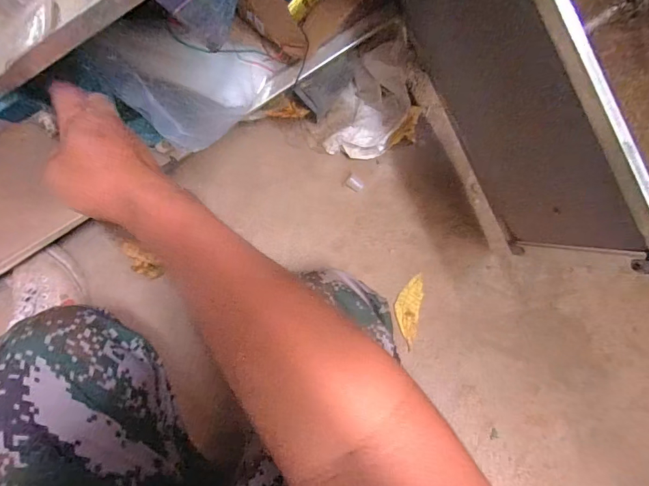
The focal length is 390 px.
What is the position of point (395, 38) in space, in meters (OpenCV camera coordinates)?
(0.105, -0.301, 0.567)

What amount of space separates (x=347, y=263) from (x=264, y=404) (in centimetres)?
41.6

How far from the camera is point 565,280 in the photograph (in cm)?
58.5

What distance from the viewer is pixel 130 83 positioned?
1.375 ft

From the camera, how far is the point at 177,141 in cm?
39.4

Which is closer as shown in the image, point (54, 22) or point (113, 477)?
point (54, 22)

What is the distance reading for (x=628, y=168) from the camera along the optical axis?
271mm

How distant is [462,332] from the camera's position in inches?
24.42

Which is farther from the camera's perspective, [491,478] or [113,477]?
[491,478]

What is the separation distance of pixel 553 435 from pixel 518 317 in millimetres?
198

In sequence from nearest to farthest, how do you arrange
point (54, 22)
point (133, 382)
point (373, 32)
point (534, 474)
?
1. point (54, 22)
2. point (133, 382)
3. point (373, 32)
4. point (534, 474)

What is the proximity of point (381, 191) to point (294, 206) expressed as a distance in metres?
0.14

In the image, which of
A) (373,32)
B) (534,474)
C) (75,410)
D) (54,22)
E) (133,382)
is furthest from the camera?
(534,474)

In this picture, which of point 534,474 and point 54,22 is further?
point 534,474

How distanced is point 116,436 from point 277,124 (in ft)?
1.57

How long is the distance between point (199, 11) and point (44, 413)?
333mm

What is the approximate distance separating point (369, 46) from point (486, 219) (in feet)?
1.05

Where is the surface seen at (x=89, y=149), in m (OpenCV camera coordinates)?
(-0.168, -0.067, 0.276)

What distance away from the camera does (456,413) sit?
0.62 meters

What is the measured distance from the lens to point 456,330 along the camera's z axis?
2.038 ft

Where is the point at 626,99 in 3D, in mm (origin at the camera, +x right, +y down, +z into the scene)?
(449, -212, 572)

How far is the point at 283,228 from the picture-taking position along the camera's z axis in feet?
2.11

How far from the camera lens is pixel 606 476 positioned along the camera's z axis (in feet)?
1.99
